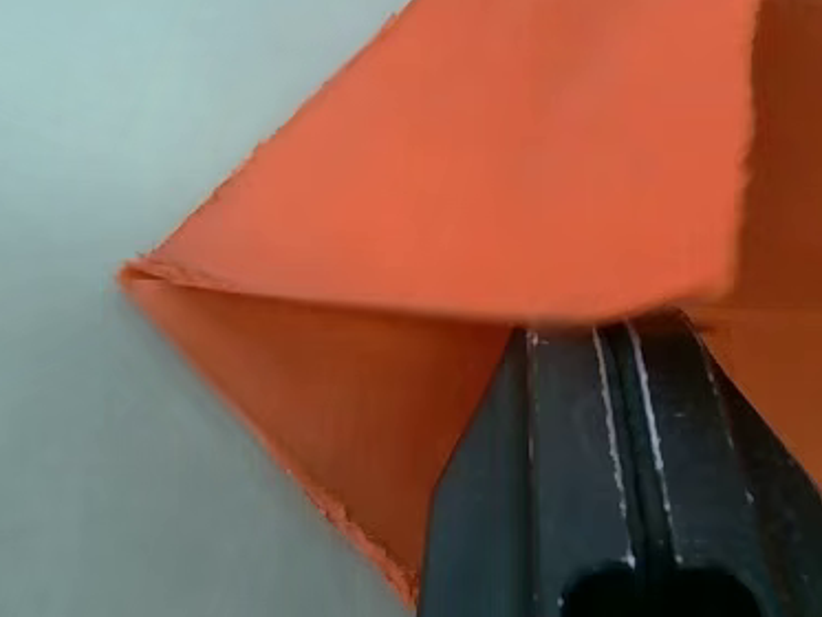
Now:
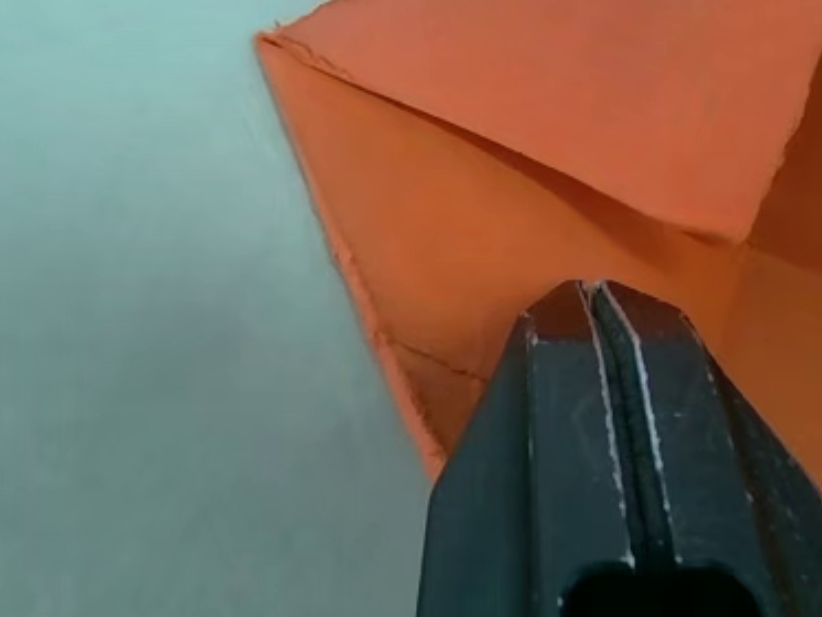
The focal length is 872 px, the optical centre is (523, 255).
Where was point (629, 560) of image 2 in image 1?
on the gripper
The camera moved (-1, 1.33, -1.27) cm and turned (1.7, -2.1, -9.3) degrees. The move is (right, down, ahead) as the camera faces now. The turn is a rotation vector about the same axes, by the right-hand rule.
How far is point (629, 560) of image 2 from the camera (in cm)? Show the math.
In image 1: it moves with the camera, so can't triangulate
Estimated depth ≈ 5.8 cm
